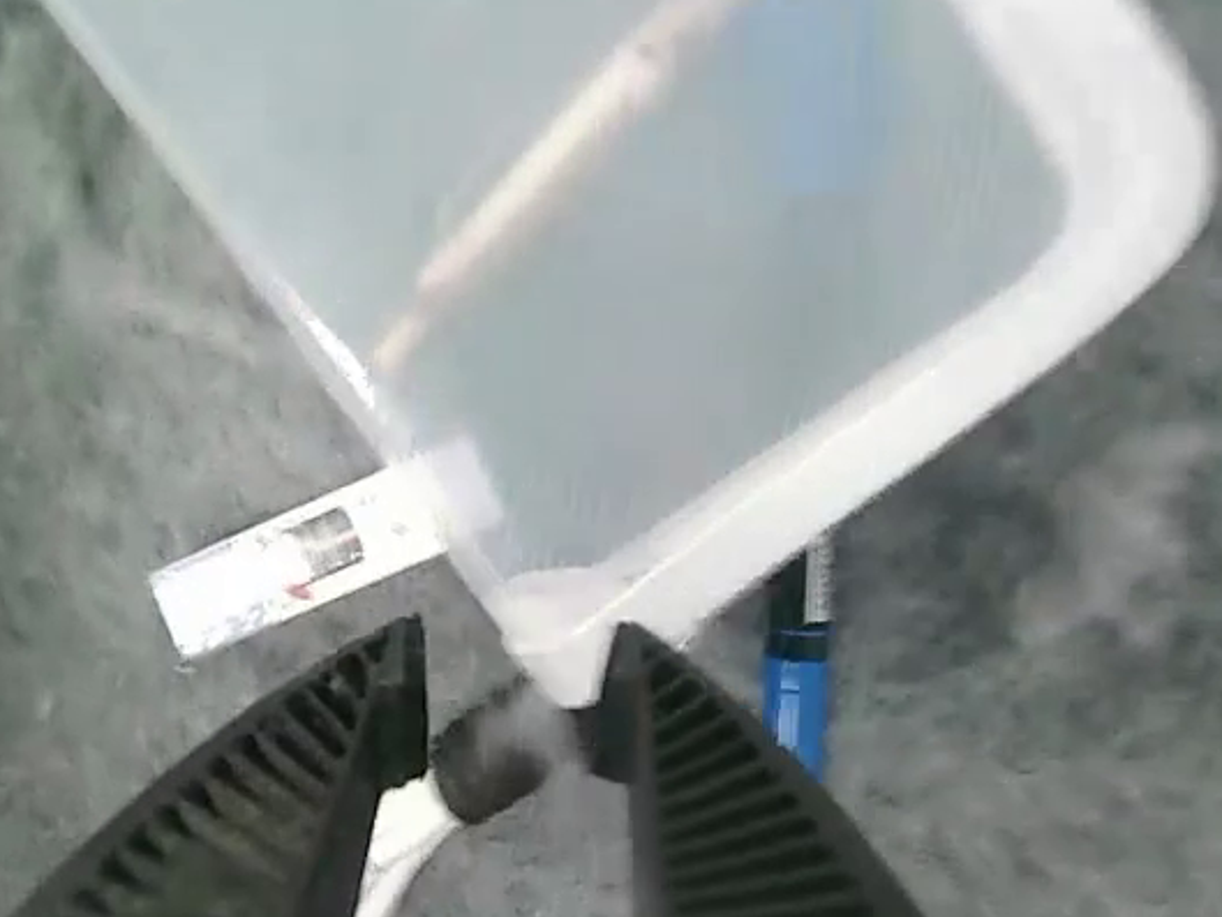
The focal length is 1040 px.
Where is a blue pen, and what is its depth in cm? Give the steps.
Position in the image: (798, 682)
Opposite edges: (763, 655), (827, 658)
Size in pixels = √((827 - 763)² + (658 - 655)²) = 64 px
Physical size ≈ 1.1 cm
Depth = focal length · physical size / size in pixels = 1040 · 1.1 / 64 = 17.9 cm
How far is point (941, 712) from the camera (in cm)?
17.7
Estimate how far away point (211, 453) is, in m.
0.193
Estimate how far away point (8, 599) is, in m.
0.199
